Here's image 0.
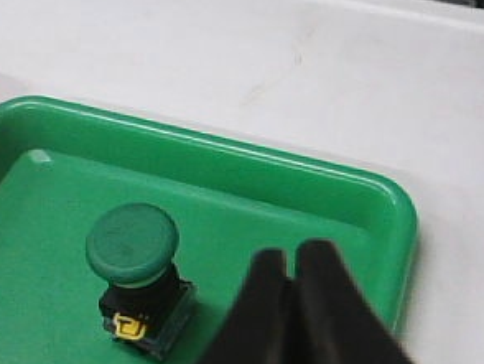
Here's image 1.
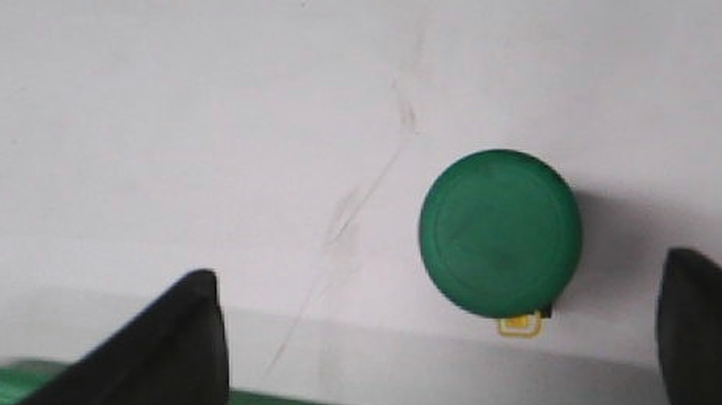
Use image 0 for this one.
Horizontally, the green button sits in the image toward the left.
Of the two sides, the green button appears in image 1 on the right.
